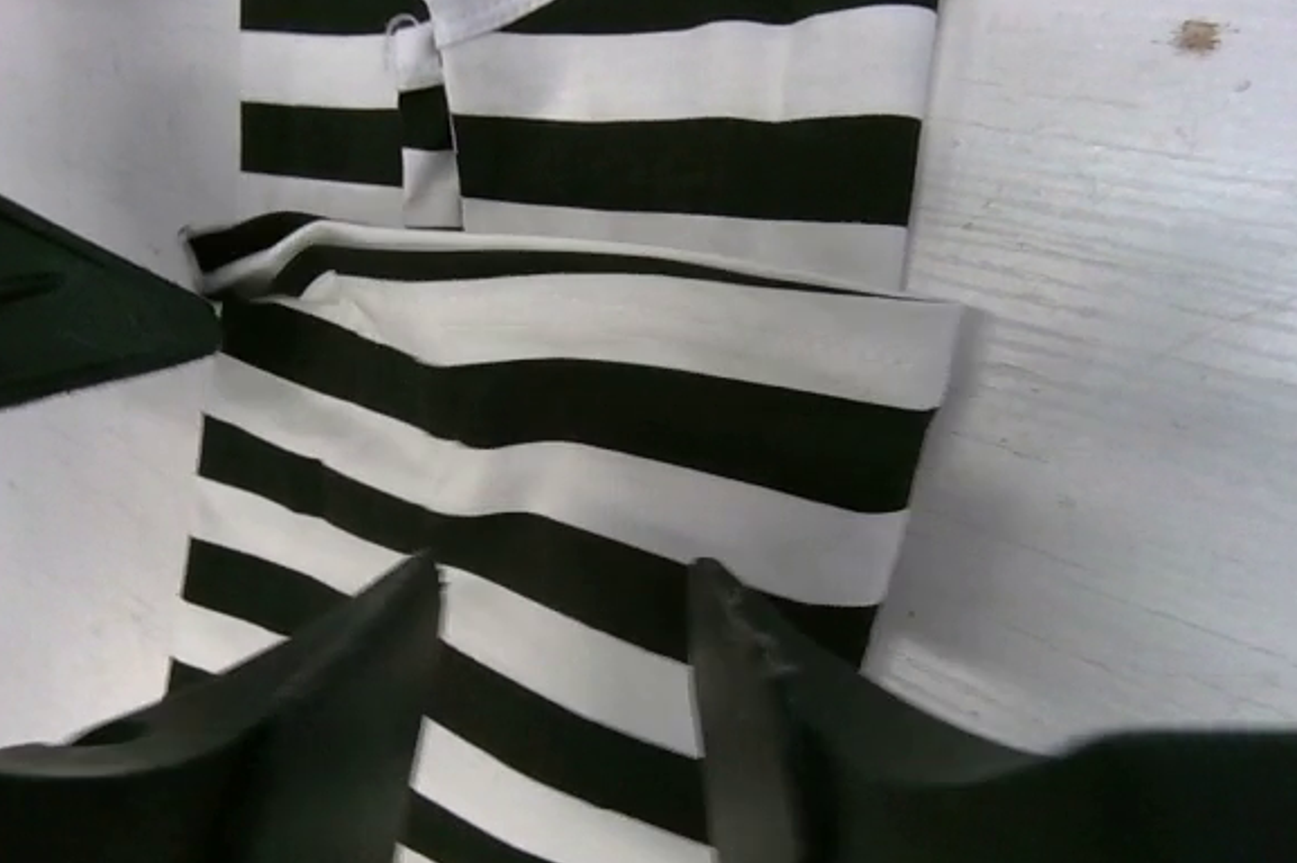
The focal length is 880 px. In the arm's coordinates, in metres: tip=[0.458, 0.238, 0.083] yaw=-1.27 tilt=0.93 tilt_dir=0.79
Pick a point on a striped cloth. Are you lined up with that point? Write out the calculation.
Striped cloth: at (572, 421)
Where the gripper would land if lowered vertically: (699, 536)
Error right in the picture ≈ -0.027 m
Error up in the picture ≈ 0.024 m
Picture right, in the arm's axes = (cos(yaw), sin(yaw)) = (cos(-1.27), sin(-1.27)) = (0.296, -0.955)
Picture up, in the arm's axes = (-sin(yaw), cos(yaw)) = (0.955, 0.296)
Move = error right × picture right + error up × picture up = -0.027 × (0.296, -0.955) + 0.024 × (0.955, 0.296) = (0.015, 0.033) m
Goal = tip + move = (0.458, 0.238) + (0.015, 0.033) = (0.473, 0.271) m
Length of the move = √(0.015² + 0.033²) = 0.036 m
Lined up (within 0.02 m)? 0.036 ≥ 0.02, so no
